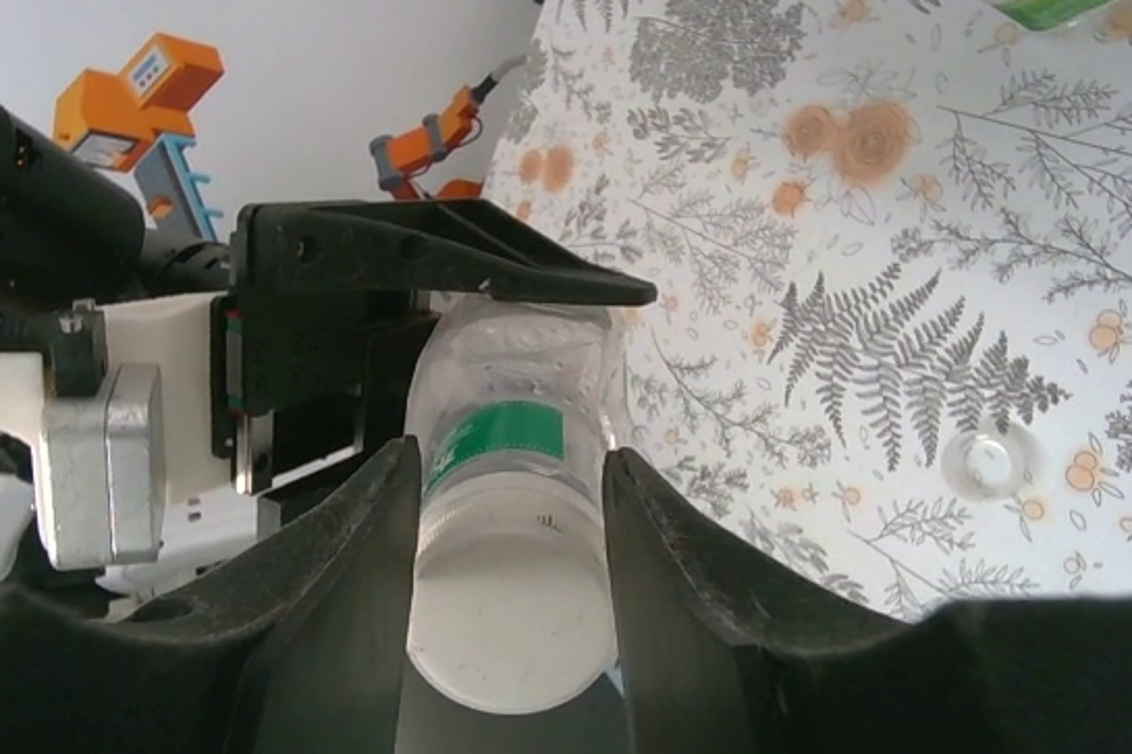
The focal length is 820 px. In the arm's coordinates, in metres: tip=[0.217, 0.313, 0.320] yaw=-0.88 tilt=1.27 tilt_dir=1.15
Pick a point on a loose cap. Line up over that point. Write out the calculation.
Loose cap: at (983, 466)
Spot straight below the gripper: (524, 457)
Offset right in the picture ~ -0.067 m, after correcting for the viewing angle (in raw pixels, the point is right of the landing spot)
Offset up in the picture ~ 0.004 m
Picture right, in the arm's axes = (cos(yaw), sin(yaw)) = (cos(-0.88), sin(-0.88)) = (0.637, -0.771)
Picture up, in the arm's axes = (-sin(yaw), cos(yaw)) = (0.771, 0.637)
Move = offset right * picture right + offset up * picture up = -0.067 * (0.637, -0.771) + 0.004 * (0.771, 0.637) = (-0.040, 0.054) m
Target = tip + move = (0.217, 0.313) + (-0.040, 0.054) = (0.177, 0.367) m
Distance to move = sqrt((-0.040)**2 + 0.054**2) = 0.067 m
Lined up to begin with (within 0.02 m)? 0.067 >= 0.02, so no
